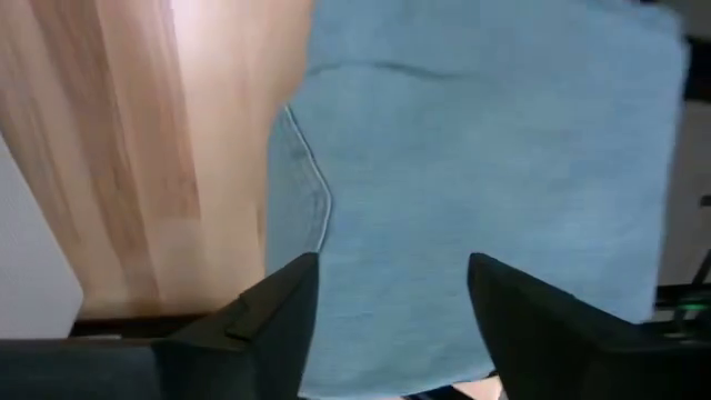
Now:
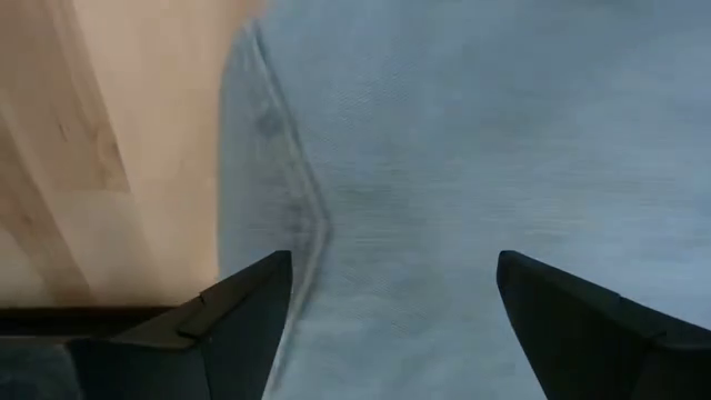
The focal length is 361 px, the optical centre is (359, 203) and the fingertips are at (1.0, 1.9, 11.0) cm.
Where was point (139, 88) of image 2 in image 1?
[215, 146]
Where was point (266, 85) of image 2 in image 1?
[296, 132]
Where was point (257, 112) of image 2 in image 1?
[290, 147]
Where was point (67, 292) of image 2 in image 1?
[148, 303]
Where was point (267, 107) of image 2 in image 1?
[296, 144]
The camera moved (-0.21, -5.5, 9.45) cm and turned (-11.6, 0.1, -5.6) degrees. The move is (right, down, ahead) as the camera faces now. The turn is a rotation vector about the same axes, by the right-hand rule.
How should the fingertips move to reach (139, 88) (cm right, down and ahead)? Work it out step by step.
Same point in image 1: (215, 146)
Lens distortion: small
Corrected for the turn = (215, 146) rotated by (11.6, -0.1, 5.6) degrees = (216, 52)
Disparity in x = 216 − 139 = 77 px
Pixels from centre = 216 − 359 = -143 px
Depth = (focal length × move right − pixels from centre × move ahead) ÷ disparity = (361 × (-0.21) − (-143) × 9.45) ÷ 77 = (-75.81 − (-1351.35)) ÷ 77 = 1275.54 ÷ 77 = 16.6 cm
Right of the camera ≈ -10.3 cm
Down from the camera ≈ -5.3 cm
Offset = (right, down, depth) − fingertips = (-10.3, -5.3, 16.6) − (1.0, 1.9, 11.0) = (-11.3, -7.2, 5.6) cm
Between the fingers? no
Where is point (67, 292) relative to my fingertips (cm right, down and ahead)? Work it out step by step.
Same point in image 1: (148, 303)
Lens distortion: small
Corrected for the turn = (148, 303) rotated by (11.6, -0.1, 5.6) degrees = (148, 207)
Disparity in y = 207 − 292 = -85 px
Pixels from centre = 207 − 203 = 4 px
Depth = (focal length × move down − pixels from centre × move ahead) ÷ disparity = (361 × (-5.5) − 4 × 9.45) ÷ (-85) = (-1985.5 − 37.8) ÷ (-85) = -2023.3 ÷ (-85) = 23.8 cm
Right of the camera ≈ -19.5 cm
Down from the camera ≈ 6.0 cm
Offset = (right, down, depth) − fingertips = (-19.5, 6.0, 23.8) − (1.0, 1.9, 11.0) = (-20.5, 4.1, 12.8) cm
Between the fingers? no
